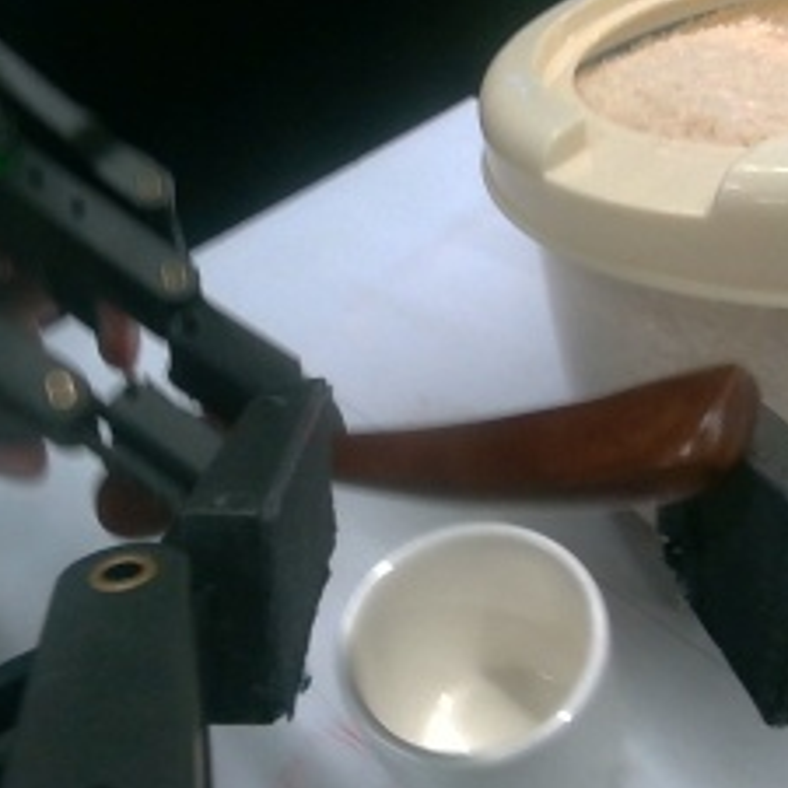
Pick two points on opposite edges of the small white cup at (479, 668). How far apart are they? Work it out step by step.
Physical span ≈ 6.1 cm
Opposite edges: (341, 668), (607, 668)
Span in the image = 607 − 341 = 266 px
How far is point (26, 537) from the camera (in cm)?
34.2
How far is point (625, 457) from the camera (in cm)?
8.2
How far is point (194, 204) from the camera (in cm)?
120.4
